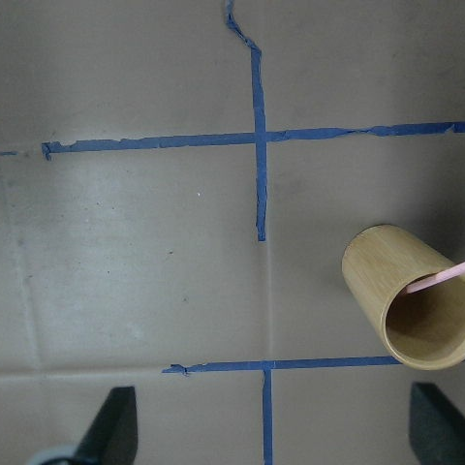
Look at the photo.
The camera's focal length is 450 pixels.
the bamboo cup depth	41 cm.
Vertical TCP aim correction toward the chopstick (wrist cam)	Up.
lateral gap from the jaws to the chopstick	14 cm right.
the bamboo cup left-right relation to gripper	Right.
